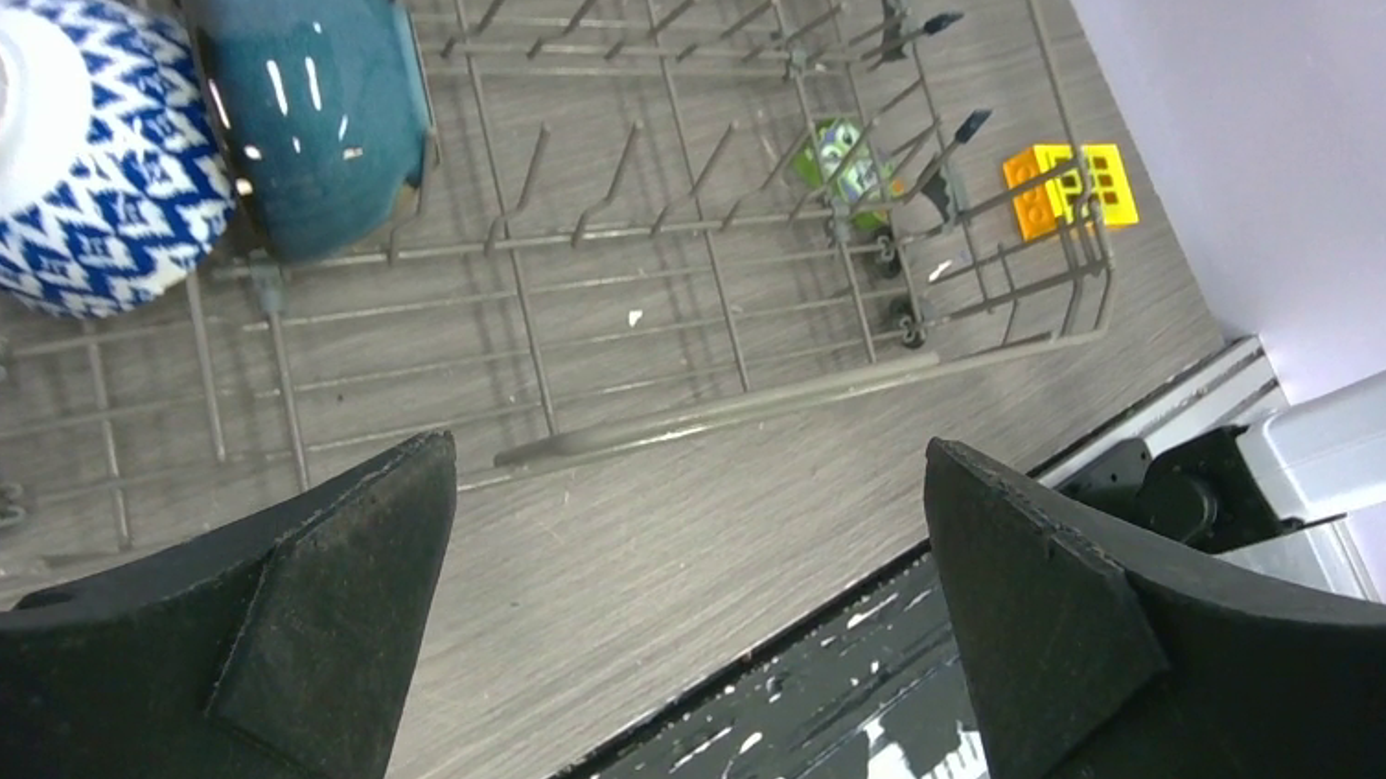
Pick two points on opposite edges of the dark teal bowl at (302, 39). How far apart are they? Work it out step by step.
Actual size ≈ 7.0 cm
Opposite edges: (214, 107), (415, 55)
Apparent size = √((415 - 214)² + (107 - 55)²) = 208 px
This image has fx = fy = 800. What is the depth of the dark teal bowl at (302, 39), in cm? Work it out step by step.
Distance from the camera = focal length × actual size / apparent size = 800 × 7.0 / 208 = 26.9 cm
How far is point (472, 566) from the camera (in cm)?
37.6
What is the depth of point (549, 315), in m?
0.421
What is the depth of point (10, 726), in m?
0.054
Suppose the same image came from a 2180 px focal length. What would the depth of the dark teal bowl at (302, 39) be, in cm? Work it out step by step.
Distance from the camera = focal length × actual size / apparent size = 2180 × 7.0 / 208 = 73.4 cm
